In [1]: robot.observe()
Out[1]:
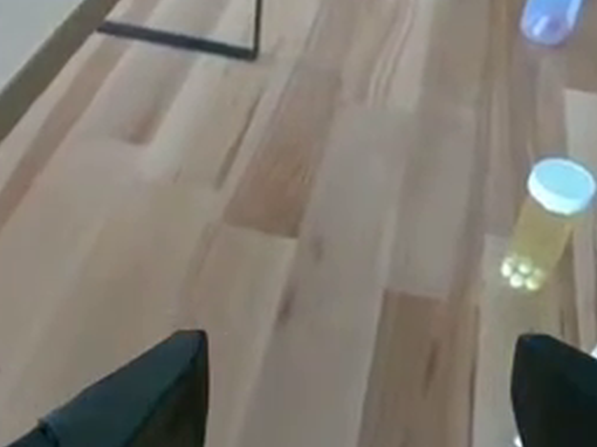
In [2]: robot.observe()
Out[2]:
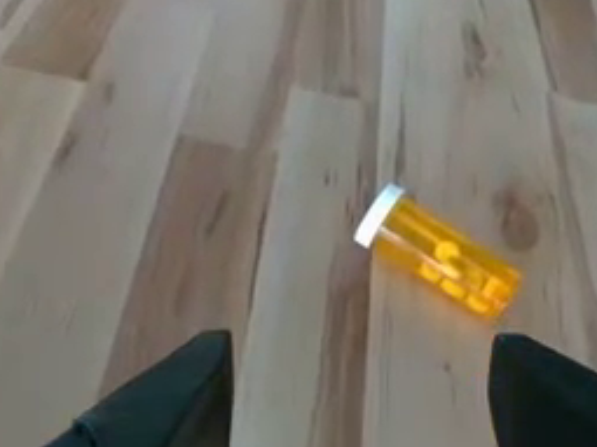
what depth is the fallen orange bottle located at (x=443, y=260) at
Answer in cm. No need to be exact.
30
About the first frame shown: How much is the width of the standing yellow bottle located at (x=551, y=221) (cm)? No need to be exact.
2
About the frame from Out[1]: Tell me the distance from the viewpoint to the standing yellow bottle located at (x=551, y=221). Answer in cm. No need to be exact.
32
